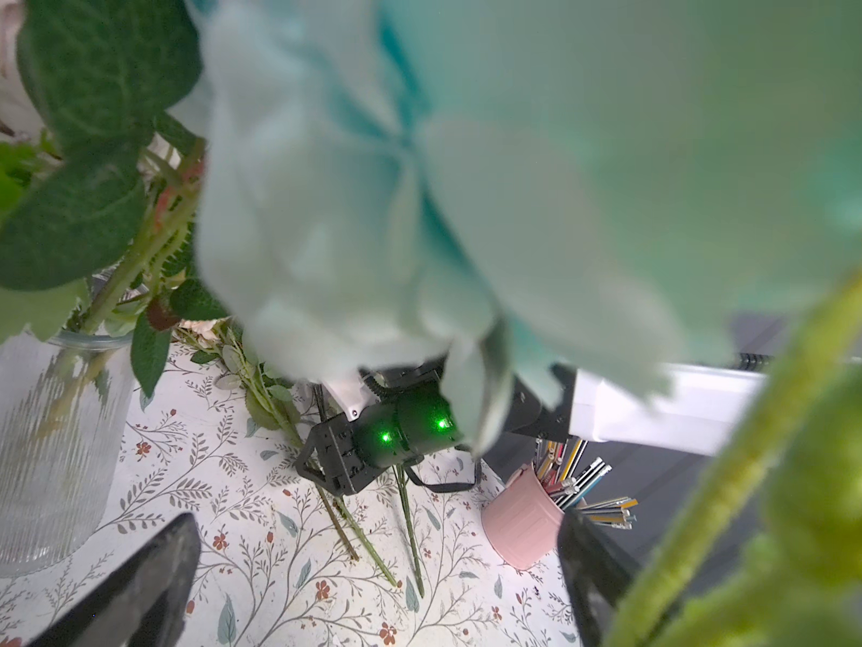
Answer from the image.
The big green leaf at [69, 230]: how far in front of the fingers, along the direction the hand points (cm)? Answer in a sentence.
Projected onto the approach axis, the distance from the fingertips to the big green leaf at [69, 230] comes to 0.5 centimeters.
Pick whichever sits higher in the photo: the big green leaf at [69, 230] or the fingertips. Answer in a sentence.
The big green leaf at [69, 230] is higher in the photo.
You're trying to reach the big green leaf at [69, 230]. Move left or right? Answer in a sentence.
To bring the tool in line with the big green leaf at [69, 230], nudge it left.
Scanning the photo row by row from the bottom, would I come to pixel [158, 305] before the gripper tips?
No.
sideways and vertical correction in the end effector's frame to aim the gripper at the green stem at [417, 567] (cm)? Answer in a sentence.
The in-plane displacement from the gripper axis to the green stem at [417, 567] amounts to 4.9 centimeters to the right and 33.4 centimeters down.
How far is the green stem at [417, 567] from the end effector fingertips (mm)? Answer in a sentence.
The green stem at [417, 567] sits 389 millimeters from the gripper's fingertips.
